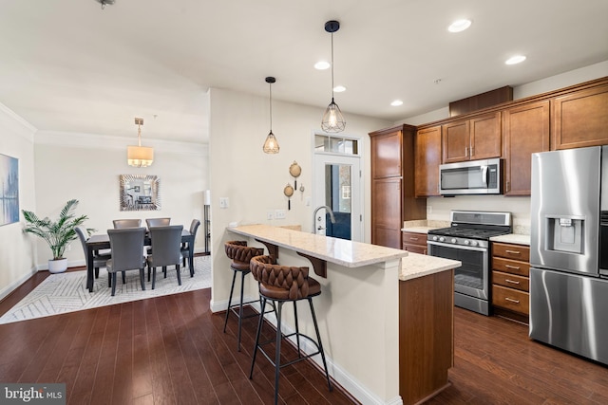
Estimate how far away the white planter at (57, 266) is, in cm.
520.3
